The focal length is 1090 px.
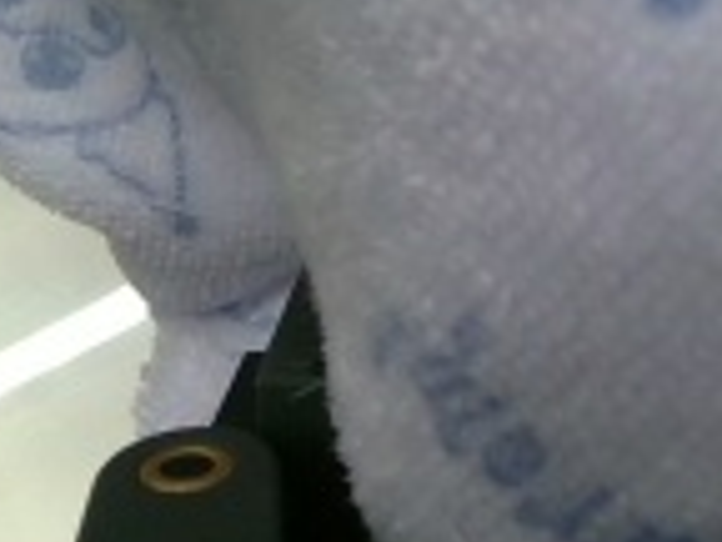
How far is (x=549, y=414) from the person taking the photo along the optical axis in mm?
62

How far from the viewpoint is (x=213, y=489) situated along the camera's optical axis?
74mm

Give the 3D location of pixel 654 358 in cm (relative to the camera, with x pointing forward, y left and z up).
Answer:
(5.9, -1.6, -0.5)

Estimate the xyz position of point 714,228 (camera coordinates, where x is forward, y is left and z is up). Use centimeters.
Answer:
(5.6, -1.9, 0.2)

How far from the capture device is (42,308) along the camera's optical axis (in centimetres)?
29.7

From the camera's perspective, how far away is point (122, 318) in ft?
0.96

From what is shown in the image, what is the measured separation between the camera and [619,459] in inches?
2.43

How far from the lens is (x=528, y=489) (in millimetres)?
64

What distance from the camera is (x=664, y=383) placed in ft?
0.19

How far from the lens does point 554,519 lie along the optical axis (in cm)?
6.4

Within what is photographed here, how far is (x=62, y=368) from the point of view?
29.5 centimetres

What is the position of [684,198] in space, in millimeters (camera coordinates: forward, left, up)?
(56, -17, 4)
